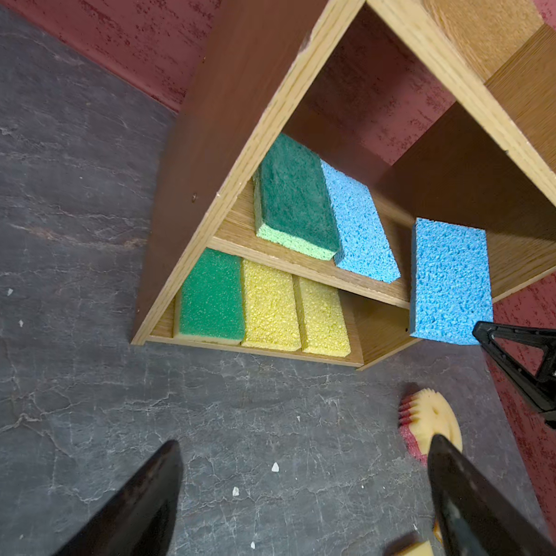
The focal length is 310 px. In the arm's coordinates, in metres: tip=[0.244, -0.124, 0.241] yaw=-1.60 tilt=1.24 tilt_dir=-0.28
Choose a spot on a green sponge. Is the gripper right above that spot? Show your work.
Green sponge: at (294, 213)
Going straight down, the gripper lands at: (120, 520)
Gap right in the image ≈ 0.026 m
Gap up in the image ≈ 0.168 m
Image right, in the arm's axes = (cos(yaw), sin(yaw)) = (cos(-1.60), sin(-1.60)) = (-0.029, -1.000)
Image up, in the arm's axes = (-sin(yaw), cos(yaw)) = (1.000, -0.029)
Move = gap right × image right + gap up × image up = 0.026 × (-0.029, -1.000) + 0.168 × (1.000, -0.029) = (0.167, -0.031) m
New position = tip + move = (0.244, -0.124) + (0.167, -0.031) = (0.411, -0.155) m
Length of the move = √(0.167² + (-0.031)²) = 0.170 m
Lined up (within 0.02 m)? 0.170 ≥ 0.02, so no
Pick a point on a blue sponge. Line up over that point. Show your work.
Blue sponge: at (452, 276)
Going straight down, the gripper lands at: (120, 520)
Gap right in the image ≈ 0.212 m
Gap up in the image ≈ 0.186 m
Image right, in the arm's axes = (cos(yaw), sin(yaw)) = (cos(-1.60), sin(-1.60)) = (-0.029, -1.000)
Image up, in the arm's axes = (-sin(yaw), cos(yaw)) = (1.000, -0.029)
Move = gap right × image right + gap up × image up = 0.212 × (-0.029, -1.000) + 0.186 × (1.000, -0.029) = (0.180, -0.217) m
New position = tip + move = (0.244, -0.124) + (0.180, -0.217) = (0.424, -0.341) m
Length of the move = √(0.180² + (-0.217)²) = 0.282 m
Lined up already (within 0.02 m)? 0.282 ≥ 0.02, so no
